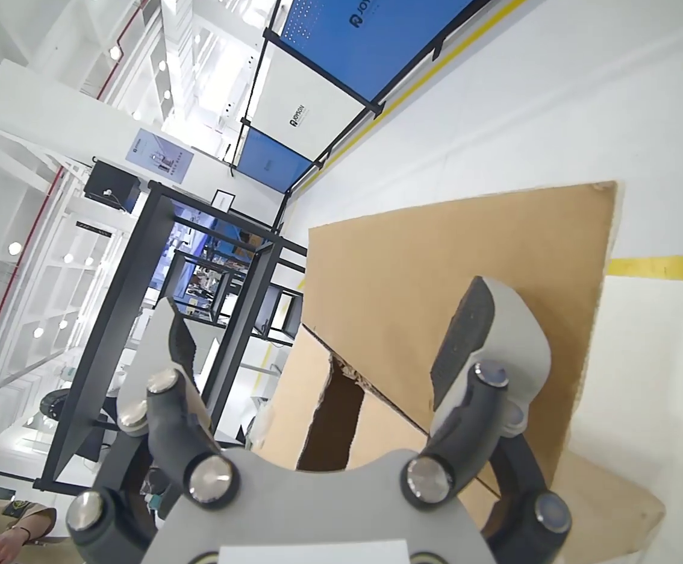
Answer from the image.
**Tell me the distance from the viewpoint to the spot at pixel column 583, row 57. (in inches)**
Depth: 39.2 in.

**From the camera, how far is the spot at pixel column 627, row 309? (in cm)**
Around 21.8 cm.

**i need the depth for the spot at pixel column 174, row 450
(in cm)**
Estimated at 6.3 cm.

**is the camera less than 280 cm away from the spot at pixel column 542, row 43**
Yep

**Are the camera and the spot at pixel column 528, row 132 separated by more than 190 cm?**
Nope

